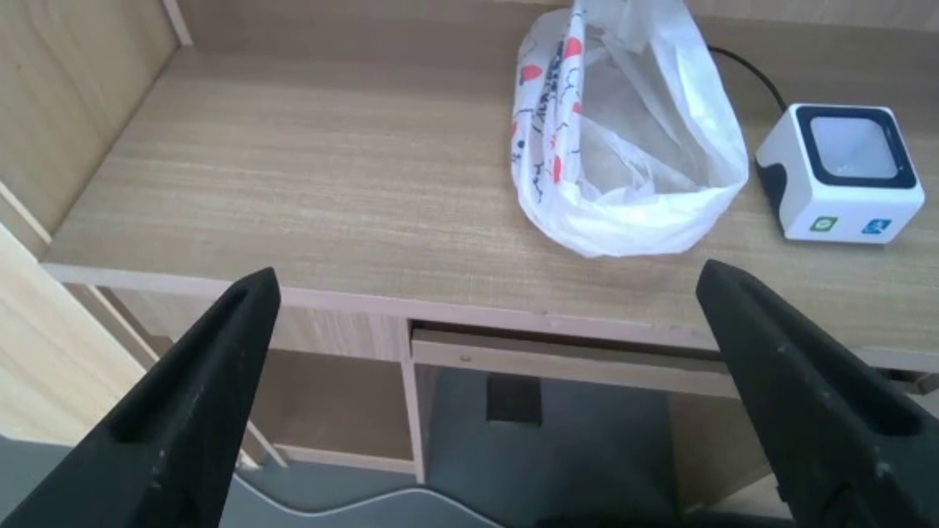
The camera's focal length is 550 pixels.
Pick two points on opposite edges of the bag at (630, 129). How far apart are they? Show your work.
Real span ≈ 18.7 cm
Endpoints: (512, 129), (739, 129)
Span in the image = 739 − 512 = 227 px
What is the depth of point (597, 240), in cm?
43.3
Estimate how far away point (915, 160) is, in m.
0.549
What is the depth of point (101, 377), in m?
0.700
